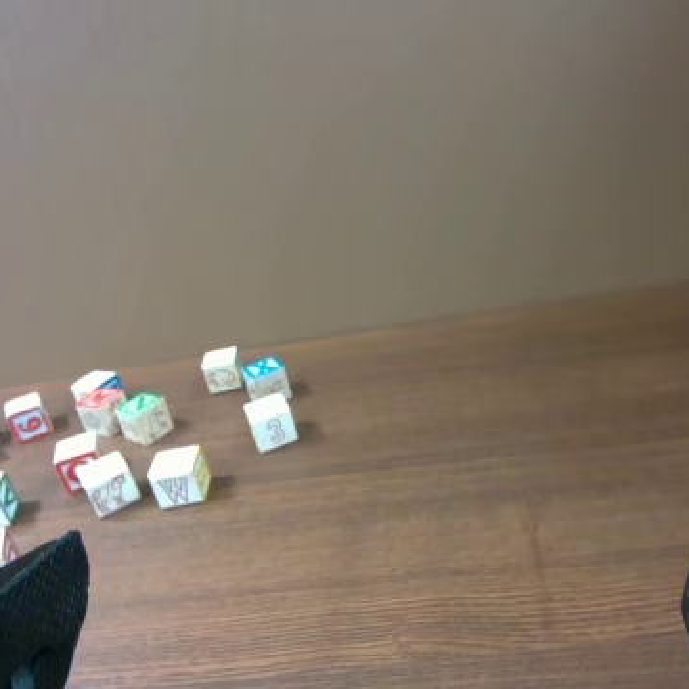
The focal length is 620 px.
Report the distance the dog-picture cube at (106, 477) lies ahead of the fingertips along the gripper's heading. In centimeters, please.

26.9 centimeters

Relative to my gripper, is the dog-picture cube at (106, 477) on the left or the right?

Left

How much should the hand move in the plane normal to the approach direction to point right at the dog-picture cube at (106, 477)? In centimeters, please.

Left: 19.1 centimeters, down: 18.5 centimeters

